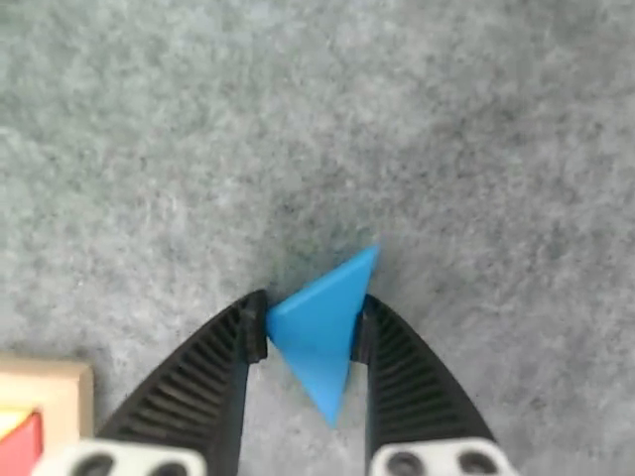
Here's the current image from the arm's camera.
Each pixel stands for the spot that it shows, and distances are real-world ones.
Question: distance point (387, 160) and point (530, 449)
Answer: Just about 3.7 in.

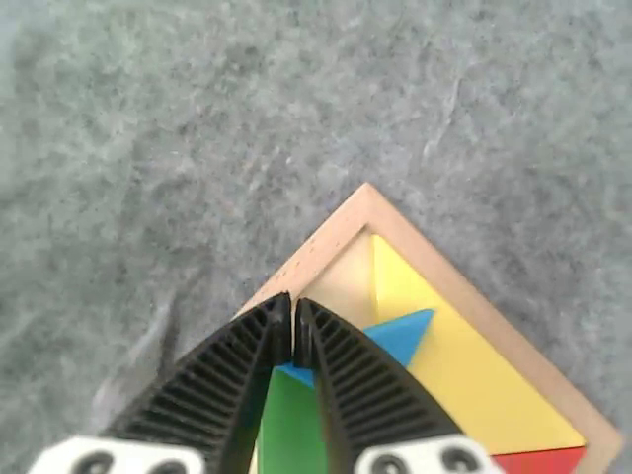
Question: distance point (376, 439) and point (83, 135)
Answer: Just about 4.9 in.

